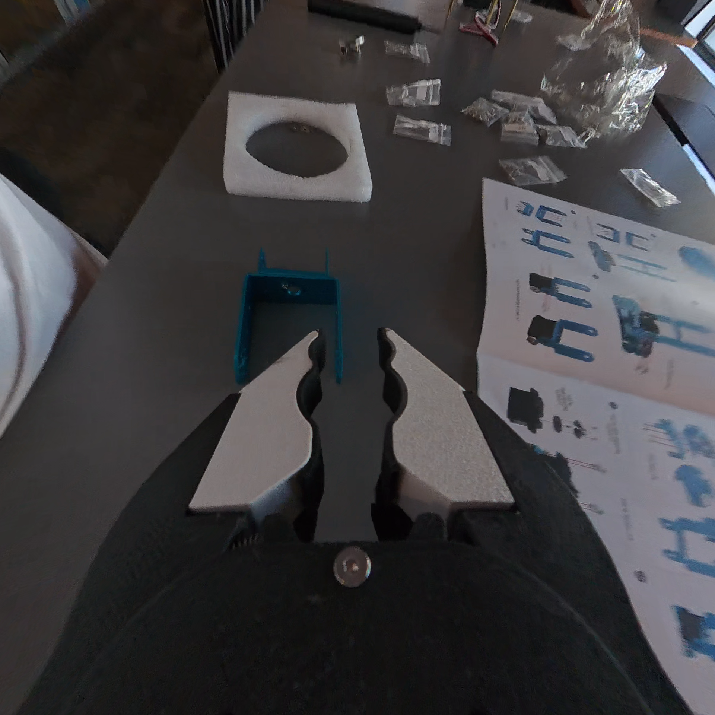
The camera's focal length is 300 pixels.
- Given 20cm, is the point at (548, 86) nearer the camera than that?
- No.
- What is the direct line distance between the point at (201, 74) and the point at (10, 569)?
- Best guess: 326.8cm.
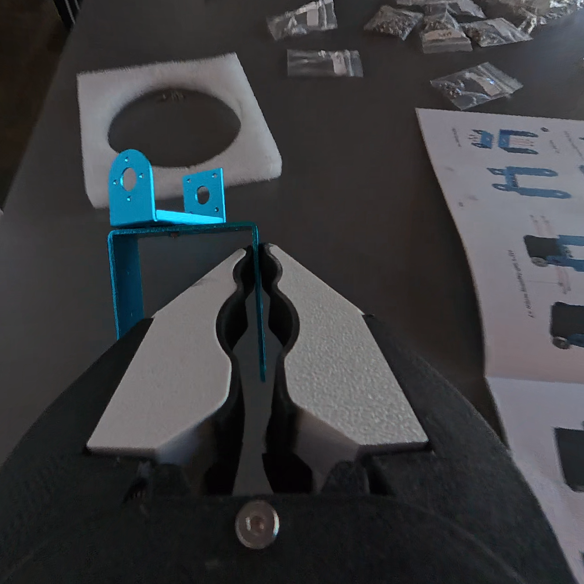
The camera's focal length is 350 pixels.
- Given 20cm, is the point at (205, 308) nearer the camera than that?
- Yes.
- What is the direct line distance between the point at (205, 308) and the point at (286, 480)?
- Best guess: 8.9cm.
